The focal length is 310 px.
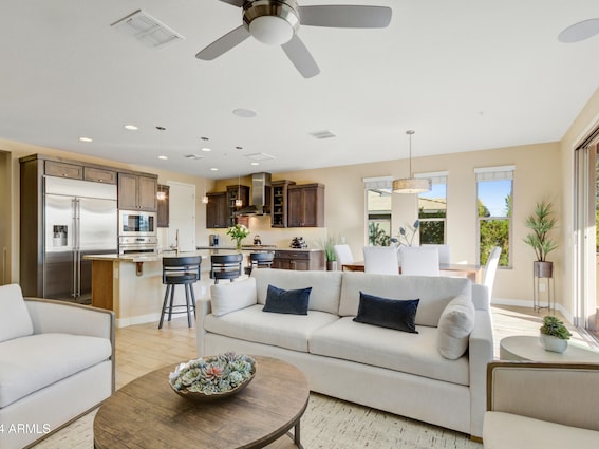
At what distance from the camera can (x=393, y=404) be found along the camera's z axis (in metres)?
2.08

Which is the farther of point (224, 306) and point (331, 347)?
point (224, 306)

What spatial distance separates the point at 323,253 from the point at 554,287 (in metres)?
4.28

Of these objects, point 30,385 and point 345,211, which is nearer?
point 30,385

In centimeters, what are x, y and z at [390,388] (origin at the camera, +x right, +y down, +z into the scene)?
(62, 111, 208)

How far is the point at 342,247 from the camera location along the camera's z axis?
535 centimetres

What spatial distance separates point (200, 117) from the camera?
421 cm

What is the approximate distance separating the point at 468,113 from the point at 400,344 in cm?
318

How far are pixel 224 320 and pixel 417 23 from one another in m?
2.86

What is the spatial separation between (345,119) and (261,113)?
1.13 m

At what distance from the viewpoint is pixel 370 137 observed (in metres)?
4.99

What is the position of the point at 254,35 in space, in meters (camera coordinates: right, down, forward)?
(-0.25, -1.05, 1.74)

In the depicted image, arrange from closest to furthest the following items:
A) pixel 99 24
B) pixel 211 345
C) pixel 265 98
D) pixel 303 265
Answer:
pixel 99 24, pixel 211 345, pixel 265 98, pixel 303 265

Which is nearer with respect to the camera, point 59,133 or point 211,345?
point 211,345

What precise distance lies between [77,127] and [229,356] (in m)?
4.52

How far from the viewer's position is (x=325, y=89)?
329cm

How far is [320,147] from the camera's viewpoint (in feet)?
18.4

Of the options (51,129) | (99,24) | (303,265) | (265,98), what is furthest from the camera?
(303,265)

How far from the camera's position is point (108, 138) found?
5.18 m

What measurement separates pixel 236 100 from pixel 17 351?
2939mm

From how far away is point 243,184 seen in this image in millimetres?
8668

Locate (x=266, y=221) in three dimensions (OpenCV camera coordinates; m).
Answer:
(-0.86, -0.08, 8.36)

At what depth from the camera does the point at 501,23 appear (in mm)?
2192
